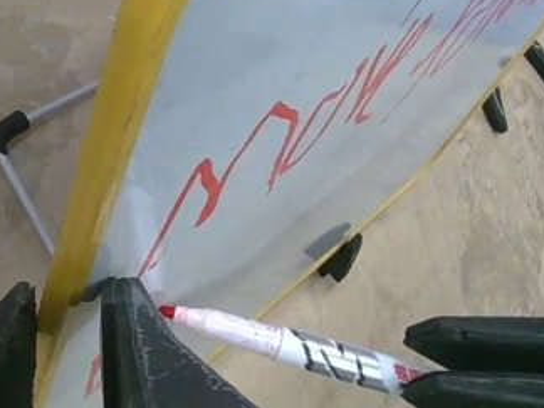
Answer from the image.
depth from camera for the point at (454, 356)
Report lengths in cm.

19.8 centimeters

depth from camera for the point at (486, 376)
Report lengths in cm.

19.7 centimeters

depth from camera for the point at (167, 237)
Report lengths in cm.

15.2 centimeters

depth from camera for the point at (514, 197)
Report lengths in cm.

61.7 centimeters

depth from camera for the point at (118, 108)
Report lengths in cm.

9.8 centimeters

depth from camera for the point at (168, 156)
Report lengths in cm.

12.3 centimeters

